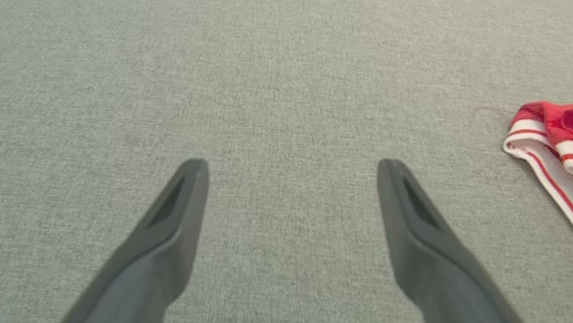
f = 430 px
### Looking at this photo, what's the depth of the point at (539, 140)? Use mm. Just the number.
236

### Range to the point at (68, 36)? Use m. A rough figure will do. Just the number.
0.28

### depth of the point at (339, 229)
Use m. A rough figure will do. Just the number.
0.20

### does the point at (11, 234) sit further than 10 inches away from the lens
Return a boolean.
false

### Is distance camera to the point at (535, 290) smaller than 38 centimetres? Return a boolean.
true

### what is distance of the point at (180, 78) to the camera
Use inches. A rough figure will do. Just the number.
10

